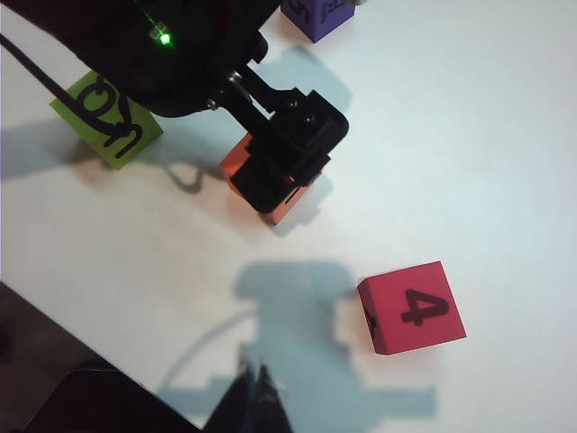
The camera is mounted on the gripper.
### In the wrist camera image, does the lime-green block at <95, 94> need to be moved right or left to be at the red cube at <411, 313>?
right

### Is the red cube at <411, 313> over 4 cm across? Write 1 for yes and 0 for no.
1

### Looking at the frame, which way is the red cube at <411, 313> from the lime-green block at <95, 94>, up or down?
down

